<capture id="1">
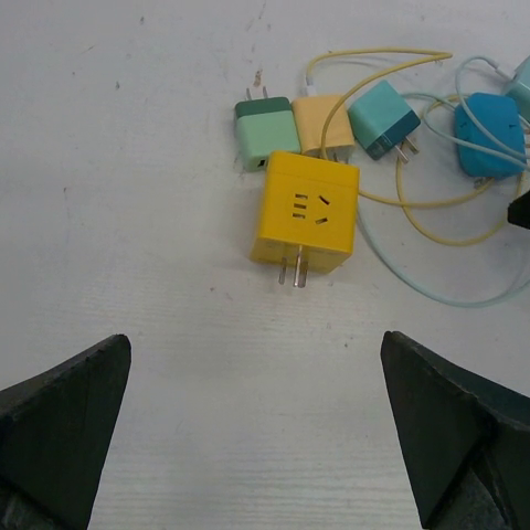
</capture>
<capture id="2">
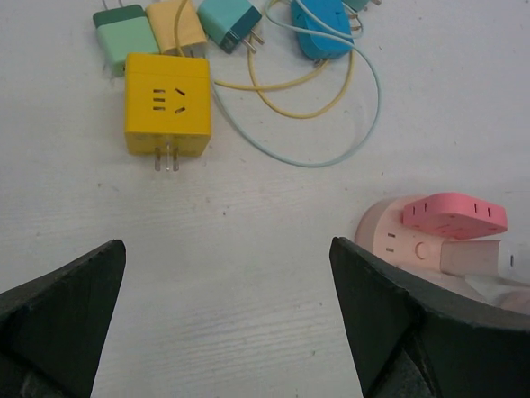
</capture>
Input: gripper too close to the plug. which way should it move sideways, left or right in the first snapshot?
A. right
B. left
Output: B
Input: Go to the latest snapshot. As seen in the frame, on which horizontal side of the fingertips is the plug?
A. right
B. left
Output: A
